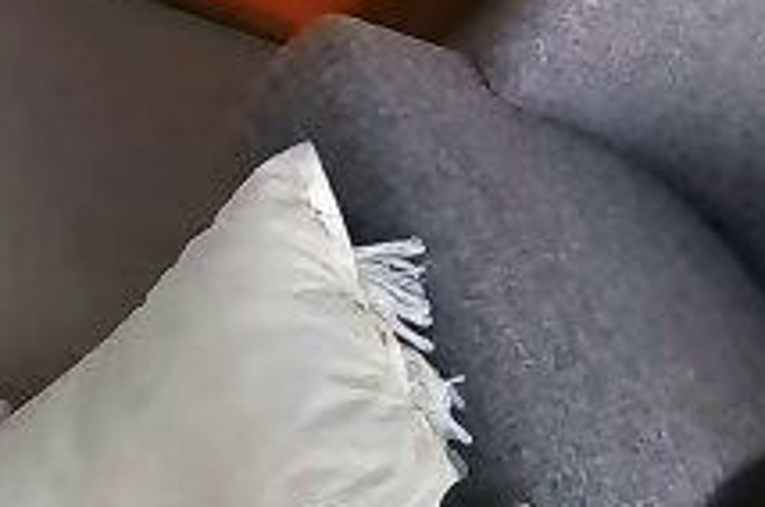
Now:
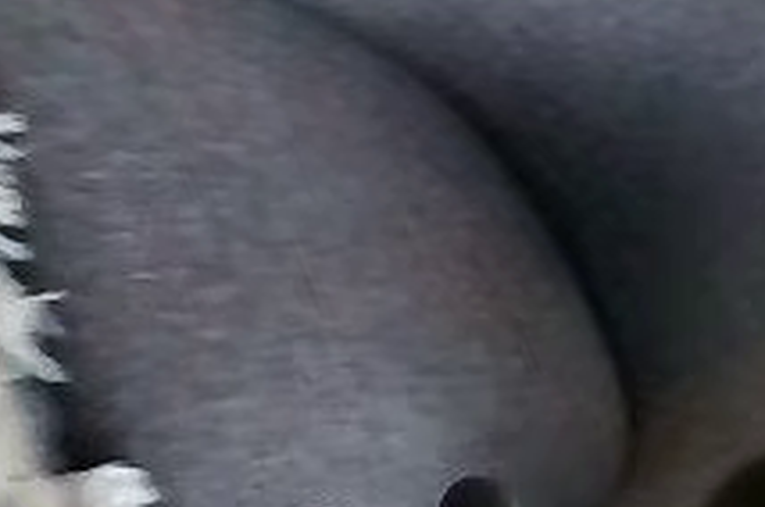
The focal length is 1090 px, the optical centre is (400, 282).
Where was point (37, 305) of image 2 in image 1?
[450, 385]
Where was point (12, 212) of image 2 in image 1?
[423, 315]
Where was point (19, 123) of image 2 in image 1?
[420, 246]
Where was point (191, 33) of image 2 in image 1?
[516, 164]
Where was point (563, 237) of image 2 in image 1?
out of view
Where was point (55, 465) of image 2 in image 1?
hidden
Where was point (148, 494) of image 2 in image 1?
out of view
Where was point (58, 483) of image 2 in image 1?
out of view
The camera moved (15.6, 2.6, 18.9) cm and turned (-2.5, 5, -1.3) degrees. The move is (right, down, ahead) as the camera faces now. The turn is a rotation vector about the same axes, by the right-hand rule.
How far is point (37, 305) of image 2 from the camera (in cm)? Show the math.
Match in image 1: (450, 385)
Lens distortion: small
With the camera's turn undone = (450, 385) rotated by (2.5, -5, 1.3) degrees = (353, 337)
Disparity in x = 353 - 37 = 316 px
Pixels from centre = 353 - 400 = -47 px
Depth = (focal length * move right - pixels from centre * move ahead) / disparity = (1090 * 15.6 - (-47) * 18.9) / 316 = (17004 - (-888.3)) / 316 = 17892.3 / 316 = 56.6 cm
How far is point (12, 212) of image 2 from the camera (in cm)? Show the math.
Match in image 1: (423, 315)
Lens distortion: small
With the camera's turn undone = (423, 315) rotated by (2.5, -5, 1.3) degrees = (328, 267)
Disparity in x = 328 - 12 = 316 px
Pixels from centre = 328 - 400 = -72 px
Depth = (focal length * move right - pixels from centre * move ahead) / disparity = (1090 * 15.6 - (-72) * 18.9) / 316 = (17004 - (-1360.8)) / 316 = 18364.8 / 316 = 58.1 cm
